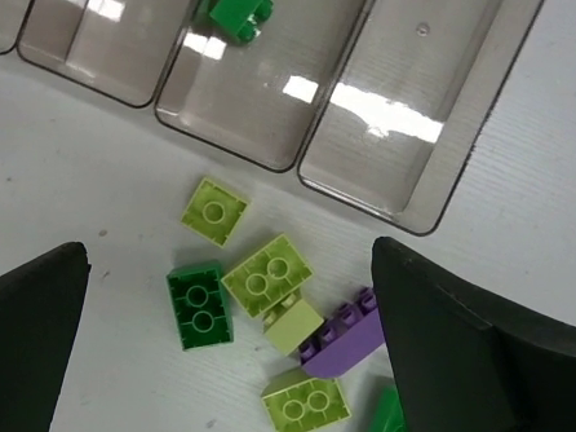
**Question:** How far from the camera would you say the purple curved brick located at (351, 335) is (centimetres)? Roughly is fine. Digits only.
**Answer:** 29

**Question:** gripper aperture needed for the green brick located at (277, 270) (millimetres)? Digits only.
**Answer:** 31

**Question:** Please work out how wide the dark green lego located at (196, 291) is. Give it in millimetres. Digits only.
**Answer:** 33

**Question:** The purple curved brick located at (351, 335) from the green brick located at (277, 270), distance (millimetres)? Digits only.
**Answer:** 57

